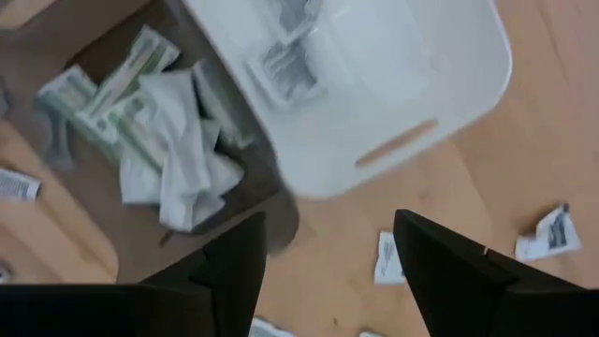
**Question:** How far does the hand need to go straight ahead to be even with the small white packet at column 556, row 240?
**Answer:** approximately 13.2 centimetres

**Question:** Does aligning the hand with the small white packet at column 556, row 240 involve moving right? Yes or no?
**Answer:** yes

